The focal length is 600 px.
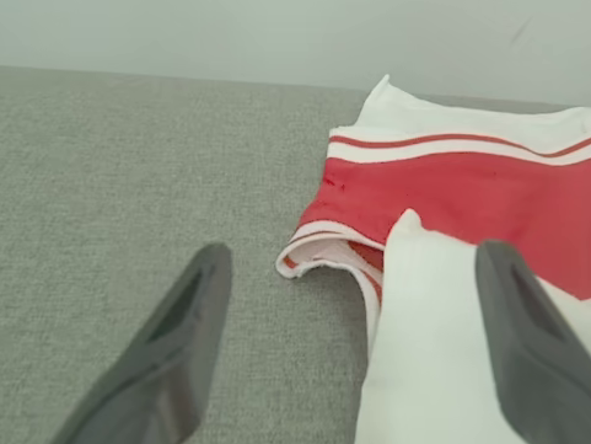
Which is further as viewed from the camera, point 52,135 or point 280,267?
point 52,135

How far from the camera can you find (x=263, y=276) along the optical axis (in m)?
0.22

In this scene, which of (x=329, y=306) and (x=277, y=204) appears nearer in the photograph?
(x=329, y=306)

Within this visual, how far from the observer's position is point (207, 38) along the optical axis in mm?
519

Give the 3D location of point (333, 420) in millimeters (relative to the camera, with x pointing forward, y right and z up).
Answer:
(171, 11, -58)

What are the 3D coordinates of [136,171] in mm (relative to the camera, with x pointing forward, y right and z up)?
(268, -69, 22)

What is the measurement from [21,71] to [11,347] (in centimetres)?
23.7

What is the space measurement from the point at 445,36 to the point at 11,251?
0.42 metres

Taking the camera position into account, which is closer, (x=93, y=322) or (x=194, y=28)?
(x=93, y=322)

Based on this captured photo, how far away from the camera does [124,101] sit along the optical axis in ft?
1.11

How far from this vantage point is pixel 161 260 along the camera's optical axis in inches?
8.65

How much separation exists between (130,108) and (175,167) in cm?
7.6

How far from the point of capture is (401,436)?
6.49 inches

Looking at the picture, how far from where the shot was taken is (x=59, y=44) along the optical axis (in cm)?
51.5

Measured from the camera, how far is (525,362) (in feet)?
0.26

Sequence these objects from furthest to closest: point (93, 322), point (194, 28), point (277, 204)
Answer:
point (194, 28) → point (277, 204) → point (93, 322)

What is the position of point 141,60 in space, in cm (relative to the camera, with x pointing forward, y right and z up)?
(52.6, -13.0, 13.7)

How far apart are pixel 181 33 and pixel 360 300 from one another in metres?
0.38

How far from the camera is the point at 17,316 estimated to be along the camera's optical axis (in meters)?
0.20

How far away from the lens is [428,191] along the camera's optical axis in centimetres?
26.0

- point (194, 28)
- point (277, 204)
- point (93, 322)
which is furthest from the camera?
point (194, 28)

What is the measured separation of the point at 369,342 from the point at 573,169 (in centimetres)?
16.2

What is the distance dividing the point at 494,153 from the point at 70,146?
0.657 feet
